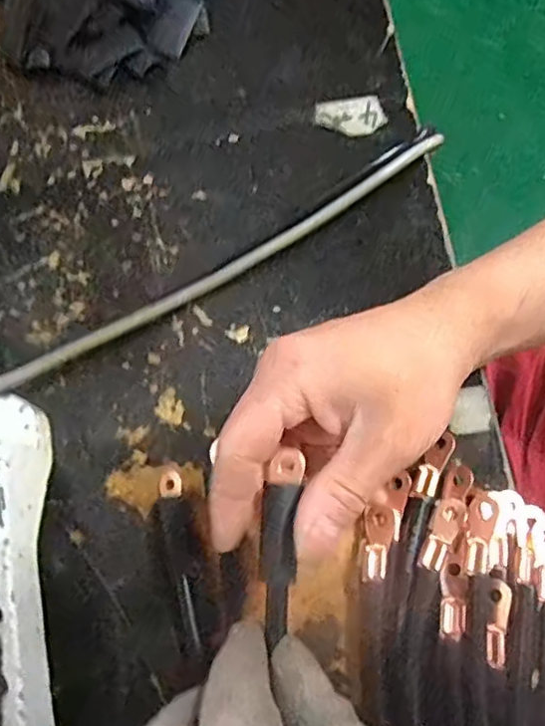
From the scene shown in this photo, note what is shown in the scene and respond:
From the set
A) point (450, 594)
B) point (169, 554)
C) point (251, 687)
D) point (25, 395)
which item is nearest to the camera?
point (251, 687)

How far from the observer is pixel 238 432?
0.801 ft

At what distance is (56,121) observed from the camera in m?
0.398

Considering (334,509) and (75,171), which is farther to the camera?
(75,171)

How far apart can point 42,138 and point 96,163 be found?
39 mm

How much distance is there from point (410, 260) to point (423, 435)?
0.417ft

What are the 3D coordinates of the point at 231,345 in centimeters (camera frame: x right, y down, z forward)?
(-2.1, -0.9, 33.9)

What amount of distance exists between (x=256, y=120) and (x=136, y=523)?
242 millimetres

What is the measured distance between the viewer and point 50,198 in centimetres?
38.3

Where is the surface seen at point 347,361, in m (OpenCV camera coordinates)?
(0.030, 0.000, 0.241)

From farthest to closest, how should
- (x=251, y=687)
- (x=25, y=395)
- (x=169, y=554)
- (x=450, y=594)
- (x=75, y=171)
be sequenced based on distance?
(x=75, y=171) > (x=25, y=395) > (x=169, y=554) > (x=450, y=594) > (x=251, y=687)

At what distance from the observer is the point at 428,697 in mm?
262

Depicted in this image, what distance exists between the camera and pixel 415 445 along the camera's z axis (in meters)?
0.242

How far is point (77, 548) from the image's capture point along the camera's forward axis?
319 millimetres

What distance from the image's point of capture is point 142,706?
11.50 inches

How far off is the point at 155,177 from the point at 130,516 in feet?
0.639

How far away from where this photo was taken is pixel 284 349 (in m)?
0.243

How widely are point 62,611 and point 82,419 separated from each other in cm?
9.8

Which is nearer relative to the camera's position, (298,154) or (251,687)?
(251,687)

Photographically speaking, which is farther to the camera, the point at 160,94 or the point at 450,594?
the point at 160,94

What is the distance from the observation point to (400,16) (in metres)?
1.431

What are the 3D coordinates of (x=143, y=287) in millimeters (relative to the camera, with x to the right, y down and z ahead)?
(-70, -41, 354)
